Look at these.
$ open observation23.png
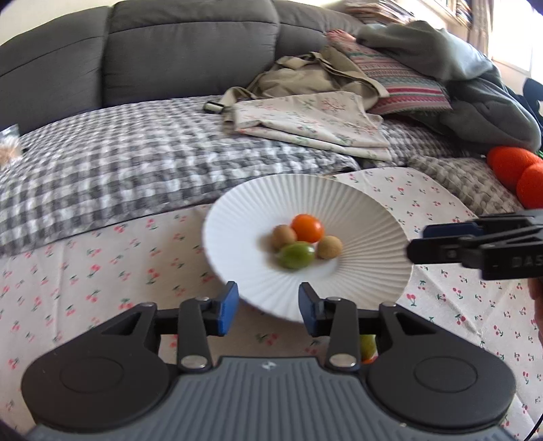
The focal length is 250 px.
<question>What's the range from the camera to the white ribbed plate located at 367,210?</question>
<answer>293 mm.</answer>
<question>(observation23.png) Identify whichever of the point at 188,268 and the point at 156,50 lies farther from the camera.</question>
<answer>The point at 156,50.</answer>
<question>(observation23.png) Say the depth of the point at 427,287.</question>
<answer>244 mm.</answer>
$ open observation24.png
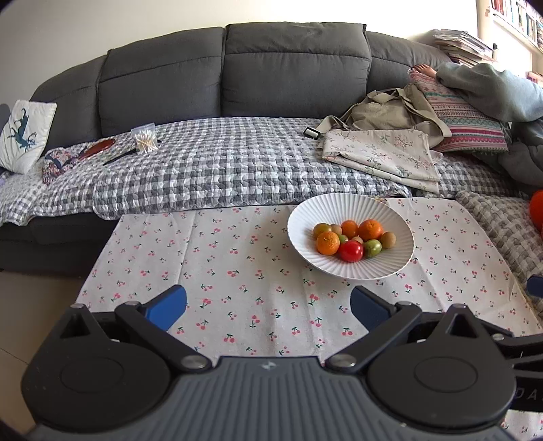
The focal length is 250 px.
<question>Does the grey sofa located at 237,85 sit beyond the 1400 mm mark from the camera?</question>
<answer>No.</answer>
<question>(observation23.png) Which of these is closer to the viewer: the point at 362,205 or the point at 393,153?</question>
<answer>The point at 362,205.</answer>
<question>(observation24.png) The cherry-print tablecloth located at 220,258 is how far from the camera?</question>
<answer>412 mm.</answer>
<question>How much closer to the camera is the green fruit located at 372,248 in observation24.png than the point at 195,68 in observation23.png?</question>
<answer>254 mm.</answer>
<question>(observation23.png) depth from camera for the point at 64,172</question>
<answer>266 mm.</answer>
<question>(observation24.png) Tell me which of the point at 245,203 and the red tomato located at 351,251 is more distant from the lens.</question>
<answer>The point at 245,203.</answer>
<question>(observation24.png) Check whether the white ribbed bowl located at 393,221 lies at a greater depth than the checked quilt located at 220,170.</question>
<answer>No.</answer>
